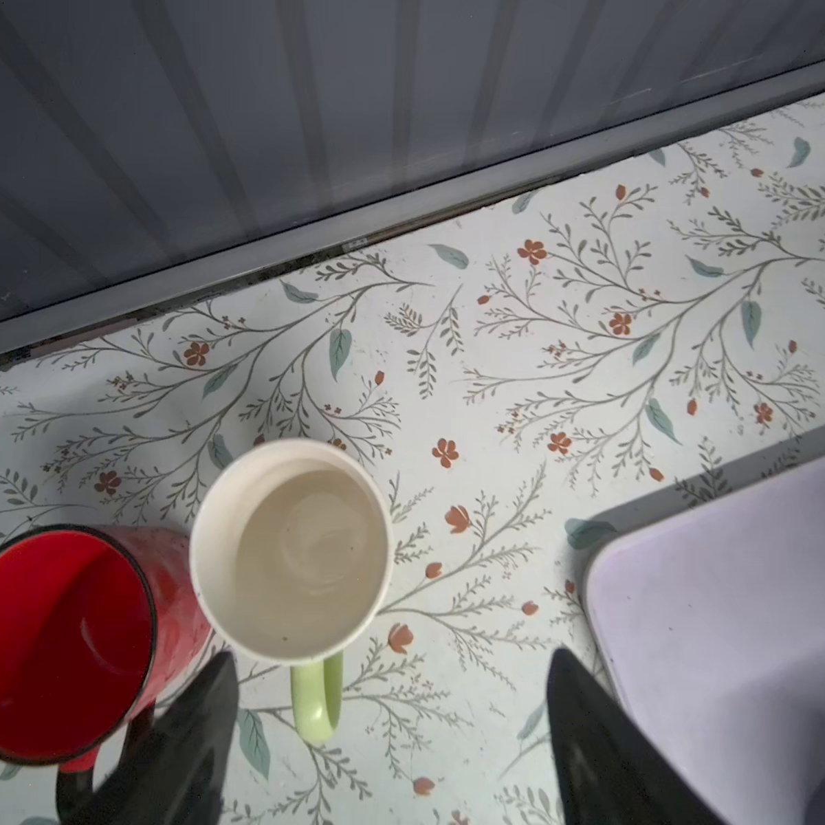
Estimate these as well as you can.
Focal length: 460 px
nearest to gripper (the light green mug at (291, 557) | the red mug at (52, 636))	The light green mug.
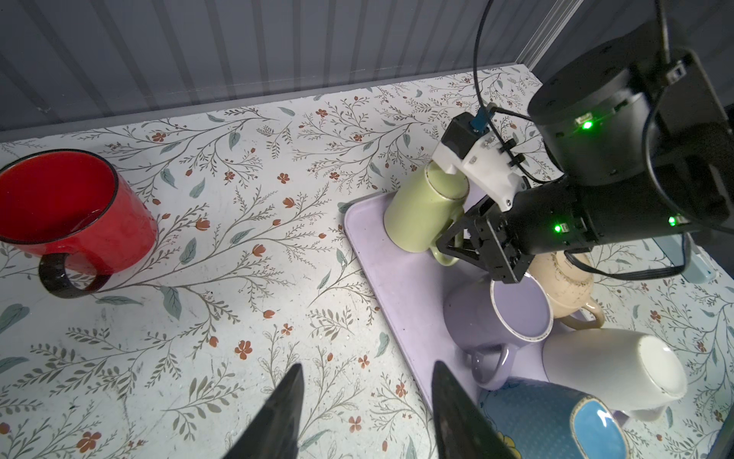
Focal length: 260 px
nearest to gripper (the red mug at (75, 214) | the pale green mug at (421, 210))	The pale green mug.
